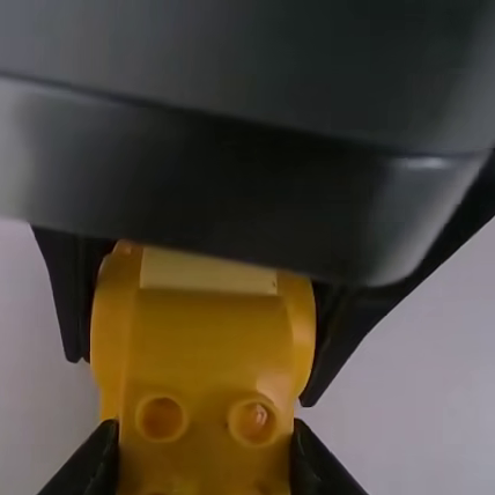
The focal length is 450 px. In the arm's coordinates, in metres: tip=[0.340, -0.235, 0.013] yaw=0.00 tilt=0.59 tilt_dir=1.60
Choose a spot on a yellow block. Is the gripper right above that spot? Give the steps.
Yellow block: pixel (201, 361)
Going straight down, the gripper lands at: (194, 445)
Error right in the picture ≈ 0.002 m
Error up in the picture ≈ 0.018 m
Picture right, in the arm's axes = (cos(yaw), sin(yaw)) = (cos(0.00), sin(0.00)) = (1.000, 0.000)
Picture up, in the arm's axes = (-sin(yaw), cos(yaw)) = (0.000, 1.000)
Move = error right · picture right + error up · picture up = 0.002 · (1.000, 0.000) + 0.018 · (0.000, 1.000) = (0.002, 0.018) m
Goal = tip + move = (0.340, -0.235) + (0.002, 0.018) = (0.342, -0.217) m
Distance to move = √(0.002² + 0.018²) = 0.018 m
Lined up (within 0.02 m)? 0.018 < 0.02, so yes
